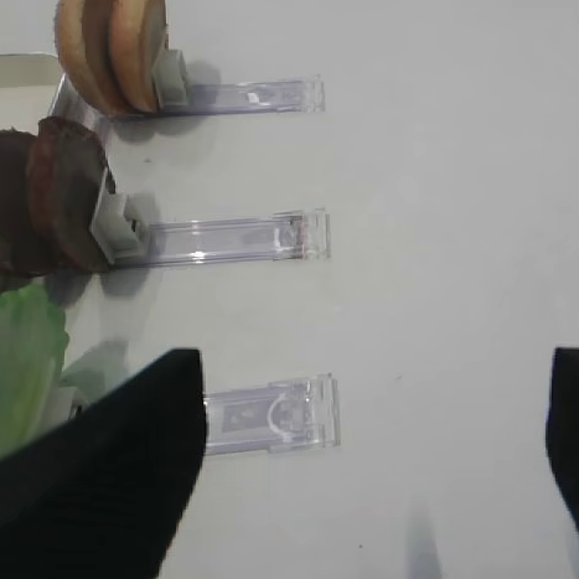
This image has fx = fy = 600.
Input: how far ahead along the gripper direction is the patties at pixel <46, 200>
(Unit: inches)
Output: 8.1 inches.
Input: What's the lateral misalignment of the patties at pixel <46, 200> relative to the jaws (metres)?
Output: Left by 0.171 metres.
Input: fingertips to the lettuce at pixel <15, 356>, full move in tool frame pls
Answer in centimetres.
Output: Left by 16.2 centimetres, down by 7.2 centimetres and forward by 13.6 centimetres.
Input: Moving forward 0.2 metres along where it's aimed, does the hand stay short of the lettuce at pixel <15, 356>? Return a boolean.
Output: False
